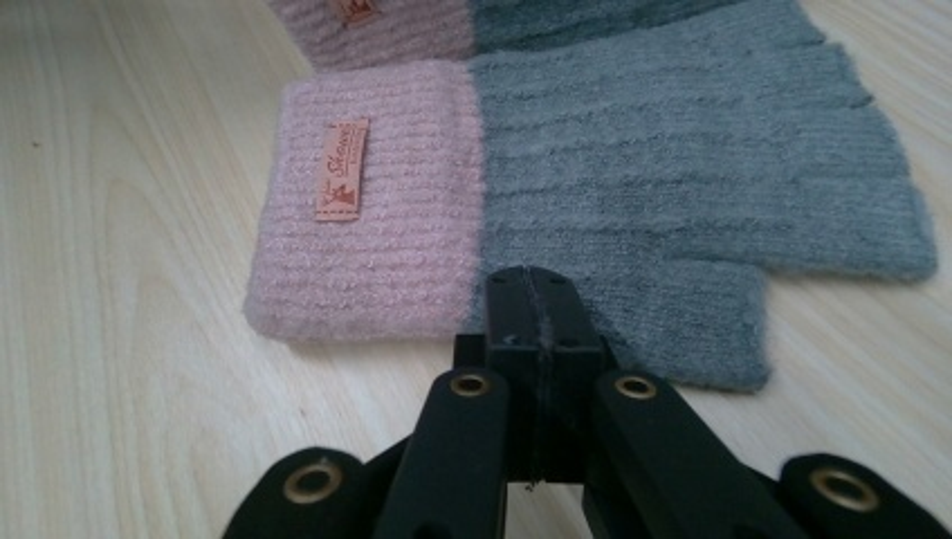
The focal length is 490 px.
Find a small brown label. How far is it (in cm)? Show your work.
Location: (342, 169)
Edge pixels: (320, 168), (361, 172)
Size in the image = √((361 − 320)² + (172 − 168)²) = 41 px
Real size ≈ 1.1 cm
Depth = focal length × real size ÷ size in the image = 490 × 1.1 ÷ 41 = 13.1 cm
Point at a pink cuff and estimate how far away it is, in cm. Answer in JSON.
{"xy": [364, 201], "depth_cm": 12.5}
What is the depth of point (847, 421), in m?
0.100
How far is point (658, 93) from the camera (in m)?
0.118
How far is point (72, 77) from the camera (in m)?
0.186
